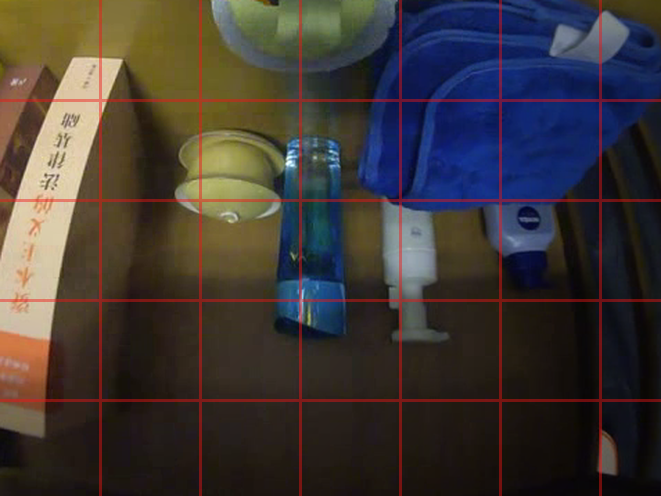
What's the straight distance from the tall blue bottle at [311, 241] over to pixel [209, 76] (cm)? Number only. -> 16.2
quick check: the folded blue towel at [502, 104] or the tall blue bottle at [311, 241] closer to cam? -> folded blue towel
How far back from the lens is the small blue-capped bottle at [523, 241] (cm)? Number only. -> 38.6
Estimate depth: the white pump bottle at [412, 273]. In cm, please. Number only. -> 37.5
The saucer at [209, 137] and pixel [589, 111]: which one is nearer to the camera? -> pixel [589, 111]
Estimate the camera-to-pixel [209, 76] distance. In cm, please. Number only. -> 29.3
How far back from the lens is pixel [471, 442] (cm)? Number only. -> 37.0
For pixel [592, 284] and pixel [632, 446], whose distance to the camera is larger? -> pixel [592, 284]
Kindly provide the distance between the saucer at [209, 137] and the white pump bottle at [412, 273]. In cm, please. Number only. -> 21.2
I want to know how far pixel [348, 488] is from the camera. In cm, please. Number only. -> 35.2
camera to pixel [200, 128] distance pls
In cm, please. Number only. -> 36.2
